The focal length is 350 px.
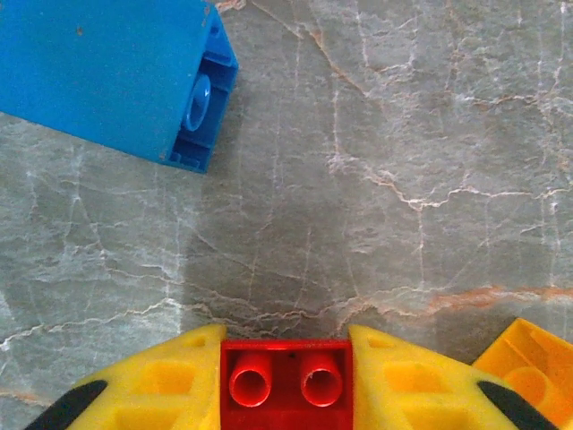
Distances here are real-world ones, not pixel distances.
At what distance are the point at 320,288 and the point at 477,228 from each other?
48 mm

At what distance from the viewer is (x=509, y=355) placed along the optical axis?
0.095 m

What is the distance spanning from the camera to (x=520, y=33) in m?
0.096

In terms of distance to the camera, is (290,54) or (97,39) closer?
(97,39)

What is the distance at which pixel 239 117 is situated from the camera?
97 millimetres

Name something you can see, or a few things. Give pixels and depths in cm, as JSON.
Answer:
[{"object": "red lego", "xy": [286, 385], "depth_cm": 8.4}, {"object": "blue lego", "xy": [107, 76], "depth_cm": 6.6}]

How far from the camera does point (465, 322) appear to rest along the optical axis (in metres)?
0.100

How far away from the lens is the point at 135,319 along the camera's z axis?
99 millimetres

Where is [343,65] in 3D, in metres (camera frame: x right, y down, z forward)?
(0.015, -0.040, 0.097)

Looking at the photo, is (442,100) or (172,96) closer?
(172,96)

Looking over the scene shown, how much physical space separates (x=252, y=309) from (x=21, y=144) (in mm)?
80

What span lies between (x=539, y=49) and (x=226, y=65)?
0.086 m

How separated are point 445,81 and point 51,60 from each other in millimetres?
94

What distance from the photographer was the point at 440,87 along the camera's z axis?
0.318 ft

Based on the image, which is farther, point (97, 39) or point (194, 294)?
point (194, 294)

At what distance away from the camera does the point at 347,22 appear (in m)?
0.096

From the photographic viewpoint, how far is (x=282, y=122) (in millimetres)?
97

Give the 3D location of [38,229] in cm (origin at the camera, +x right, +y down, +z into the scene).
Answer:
(-7.1, 0.5, 9.8)
